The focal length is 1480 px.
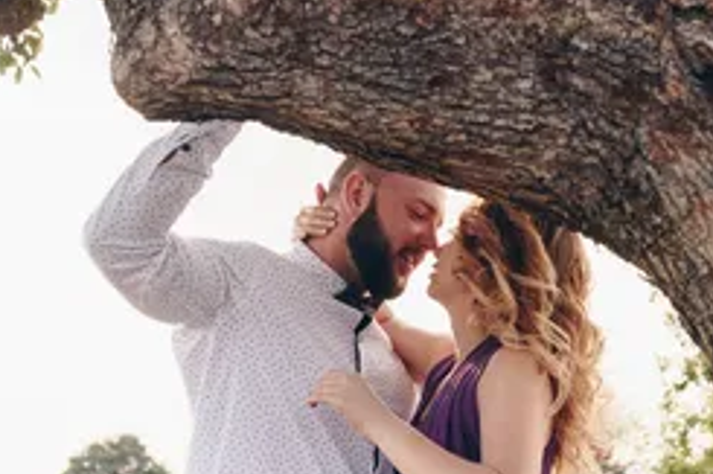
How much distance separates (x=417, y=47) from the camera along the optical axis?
3.45 m

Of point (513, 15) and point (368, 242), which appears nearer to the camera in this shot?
point (513, 15)

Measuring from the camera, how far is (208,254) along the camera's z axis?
13.3ft

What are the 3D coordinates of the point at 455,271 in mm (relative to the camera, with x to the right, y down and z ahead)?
(271, 95, 4019)

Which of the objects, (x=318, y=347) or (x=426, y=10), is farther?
(x=318, y=347)

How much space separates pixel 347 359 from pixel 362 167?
55 cm

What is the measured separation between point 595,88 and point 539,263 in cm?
80

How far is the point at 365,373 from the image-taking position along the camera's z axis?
427 cm

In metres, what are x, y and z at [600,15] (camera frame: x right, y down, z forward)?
(0.53, -0.48, 3.18)

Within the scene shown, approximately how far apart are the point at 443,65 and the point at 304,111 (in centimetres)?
45

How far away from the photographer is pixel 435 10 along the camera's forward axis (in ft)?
11.2

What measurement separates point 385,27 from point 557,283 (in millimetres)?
921

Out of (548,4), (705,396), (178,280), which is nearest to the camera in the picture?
(548,4)

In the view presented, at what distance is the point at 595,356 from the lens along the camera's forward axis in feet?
13.4

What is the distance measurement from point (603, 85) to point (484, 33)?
315mm

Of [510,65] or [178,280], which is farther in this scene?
[178,280]

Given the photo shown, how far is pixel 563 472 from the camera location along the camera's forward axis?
164 inches

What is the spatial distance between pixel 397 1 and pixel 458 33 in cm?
18

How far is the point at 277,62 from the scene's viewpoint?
12.1 feet

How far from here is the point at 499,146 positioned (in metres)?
3.41

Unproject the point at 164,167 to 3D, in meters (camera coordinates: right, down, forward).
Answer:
(-0.48, -0.18, 3.78)

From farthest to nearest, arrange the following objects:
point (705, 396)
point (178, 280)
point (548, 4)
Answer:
point (705, 396)
point (178, 280)
point (548, 4)

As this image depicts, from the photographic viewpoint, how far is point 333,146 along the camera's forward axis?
382 centimetres
